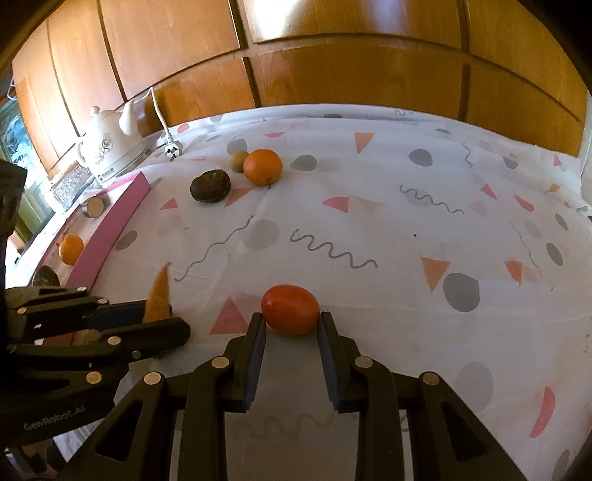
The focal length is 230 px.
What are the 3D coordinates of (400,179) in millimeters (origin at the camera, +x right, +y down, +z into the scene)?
(112, -80, 204)

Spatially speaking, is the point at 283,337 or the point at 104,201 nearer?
the point at 283,337

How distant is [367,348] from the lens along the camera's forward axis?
11.0cm

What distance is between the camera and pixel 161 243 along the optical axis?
190 mm

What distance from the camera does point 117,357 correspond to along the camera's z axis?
0.241 ft

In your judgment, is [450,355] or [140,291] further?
[140,291]

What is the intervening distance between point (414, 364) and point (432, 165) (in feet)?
0.715

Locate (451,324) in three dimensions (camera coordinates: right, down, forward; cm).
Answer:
(9.6, 4.0, 10.7)

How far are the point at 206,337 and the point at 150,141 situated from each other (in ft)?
1.807

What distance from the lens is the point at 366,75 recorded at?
0.902ft

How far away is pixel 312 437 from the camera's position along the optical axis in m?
0.083

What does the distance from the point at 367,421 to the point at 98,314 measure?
145mm

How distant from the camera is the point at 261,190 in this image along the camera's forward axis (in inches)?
8.66

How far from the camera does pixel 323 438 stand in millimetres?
82

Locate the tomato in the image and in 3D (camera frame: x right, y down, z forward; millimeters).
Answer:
(289,304), at (0, 23, 111)

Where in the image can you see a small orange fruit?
(71, 249)

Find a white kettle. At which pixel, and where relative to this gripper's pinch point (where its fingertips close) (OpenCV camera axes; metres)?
(111, 148), offset (-0.377, -0.266, 0.196)

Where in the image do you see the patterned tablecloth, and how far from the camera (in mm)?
[389, 222], 169 mm

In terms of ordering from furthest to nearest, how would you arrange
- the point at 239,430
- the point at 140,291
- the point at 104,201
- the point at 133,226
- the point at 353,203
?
the point at 104,201 → the point at 133,226 → the point at 353,203 → the point at 140,291 → the point at 239,430

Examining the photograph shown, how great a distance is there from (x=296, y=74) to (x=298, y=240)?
34.0cm

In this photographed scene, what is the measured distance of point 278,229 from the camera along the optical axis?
18.1 centimetres
